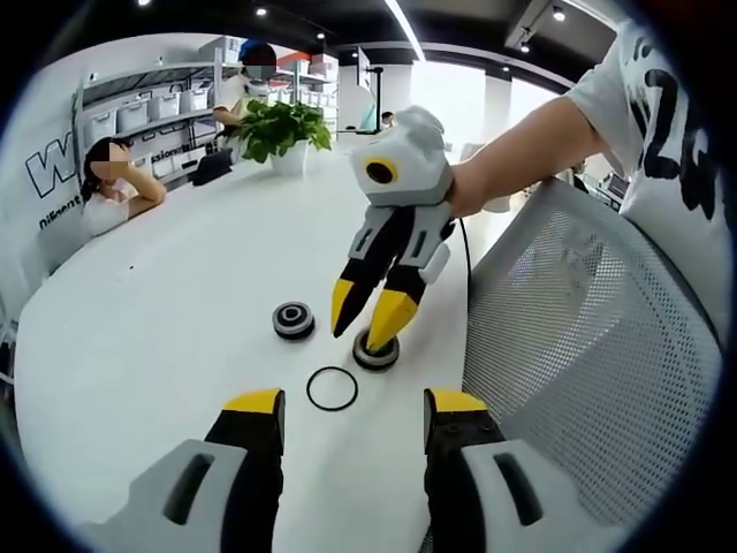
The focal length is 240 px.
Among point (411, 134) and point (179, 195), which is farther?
point (179, 195)

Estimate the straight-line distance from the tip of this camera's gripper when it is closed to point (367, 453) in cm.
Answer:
7.9

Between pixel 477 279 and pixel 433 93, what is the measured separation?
536.3cm

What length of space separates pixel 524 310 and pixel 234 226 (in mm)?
521

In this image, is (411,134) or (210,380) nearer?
(411,134)

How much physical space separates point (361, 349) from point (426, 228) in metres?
0.12

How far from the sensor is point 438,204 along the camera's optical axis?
0.19 m

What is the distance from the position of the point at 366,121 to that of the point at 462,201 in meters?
2.00

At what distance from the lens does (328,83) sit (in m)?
3.36

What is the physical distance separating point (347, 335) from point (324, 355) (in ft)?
0.11

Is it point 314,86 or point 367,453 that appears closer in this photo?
point 367,453

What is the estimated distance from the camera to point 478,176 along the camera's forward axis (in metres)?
0.23

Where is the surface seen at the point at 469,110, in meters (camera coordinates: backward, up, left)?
(-3.809, 3.521, -2.179)

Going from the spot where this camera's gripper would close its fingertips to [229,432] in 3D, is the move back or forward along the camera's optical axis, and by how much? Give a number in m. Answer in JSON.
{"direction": "back", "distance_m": 0.052}

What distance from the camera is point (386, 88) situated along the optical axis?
400.7 centimetres

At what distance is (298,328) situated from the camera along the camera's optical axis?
0.738 feet

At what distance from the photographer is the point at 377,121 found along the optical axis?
69.96 inches

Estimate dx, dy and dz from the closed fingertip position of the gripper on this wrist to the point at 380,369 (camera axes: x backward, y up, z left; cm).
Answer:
(-9.1, -2.0, -1.1)

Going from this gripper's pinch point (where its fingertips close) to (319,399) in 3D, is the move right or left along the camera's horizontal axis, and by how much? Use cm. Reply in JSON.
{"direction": "left", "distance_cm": 4.1}

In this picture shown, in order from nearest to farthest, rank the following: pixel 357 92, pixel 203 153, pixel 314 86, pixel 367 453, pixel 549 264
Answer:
pixel 367 453 < pixel 549 264 < pixel 203 153 < pixel 314 86 < pixel 357 92

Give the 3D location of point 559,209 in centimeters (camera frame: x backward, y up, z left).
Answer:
(-20.7, 8.2, -22.6)

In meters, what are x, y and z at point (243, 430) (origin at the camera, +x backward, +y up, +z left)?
(-0.067, -0.053, 0.043)

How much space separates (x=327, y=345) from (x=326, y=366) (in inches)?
1.00

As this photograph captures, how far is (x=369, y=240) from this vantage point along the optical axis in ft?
0.72

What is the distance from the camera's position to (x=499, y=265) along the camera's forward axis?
0.29m

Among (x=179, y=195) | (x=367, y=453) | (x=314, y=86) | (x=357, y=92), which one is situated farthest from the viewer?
(x=357, y=92)

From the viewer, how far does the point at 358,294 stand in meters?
0.21
